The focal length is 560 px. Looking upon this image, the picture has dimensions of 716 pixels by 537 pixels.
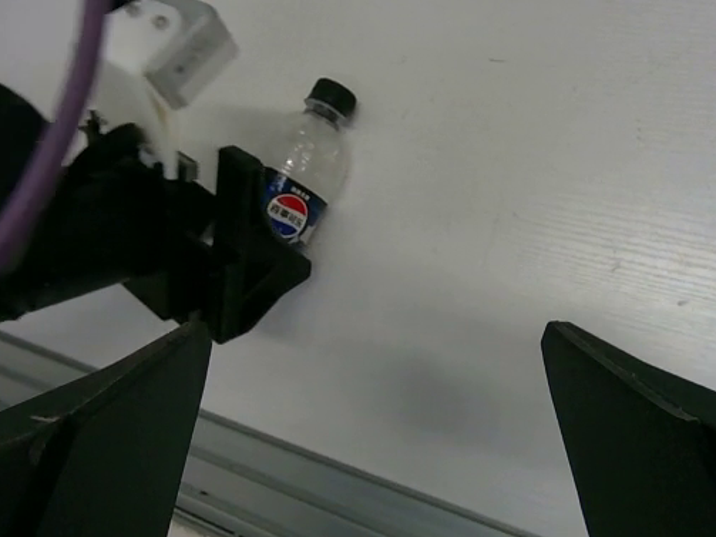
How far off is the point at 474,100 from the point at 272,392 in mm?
235

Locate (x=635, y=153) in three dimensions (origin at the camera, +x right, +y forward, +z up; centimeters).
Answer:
(15.8, 30.8, 6.5)

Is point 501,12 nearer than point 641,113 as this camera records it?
No

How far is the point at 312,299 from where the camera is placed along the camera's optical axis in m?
0.38

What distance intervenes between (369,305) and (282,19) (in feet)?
0.72

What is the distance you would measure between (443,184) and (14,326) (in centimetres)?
38.5

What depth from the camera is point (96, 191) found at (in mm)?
233

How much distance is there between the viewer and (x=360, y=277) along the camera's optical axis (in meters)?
0.37

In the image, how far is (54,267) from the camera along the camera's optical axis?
0.747 ft

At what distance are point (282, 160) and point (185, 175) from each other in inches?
3.81

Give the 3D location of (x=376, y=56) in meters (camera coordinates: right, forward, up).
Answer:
(0.013, 0.373, 0.144)

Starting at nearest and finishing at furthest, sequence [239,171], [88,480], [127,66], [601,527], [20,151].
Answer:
[88,480] < [601,527] < [20,151] < [127,66] < [239,171]

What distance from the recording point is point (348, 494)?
36.3 centimetres

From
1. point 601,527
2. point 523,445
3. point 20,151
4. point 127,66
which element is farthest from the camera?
point 523,445

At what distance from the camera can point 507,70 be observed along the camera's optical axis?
0.34m

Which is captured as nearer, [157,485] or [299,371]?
[157,485]

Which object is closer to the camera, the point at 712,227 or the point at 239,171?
the point at 239,171

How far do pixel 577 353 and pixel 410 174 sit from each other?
25.0 centimetres

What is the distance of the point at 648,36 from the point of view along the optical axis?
12.15 inches

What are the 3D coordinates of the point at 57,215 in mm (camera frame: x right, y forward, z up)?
(-118, 224, 21)

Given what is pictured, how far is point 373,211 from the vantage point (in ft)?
1.20

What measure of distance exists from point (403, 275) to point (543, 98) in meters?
0.14

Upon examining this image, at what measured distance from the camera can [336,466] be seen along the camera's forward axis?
367mm
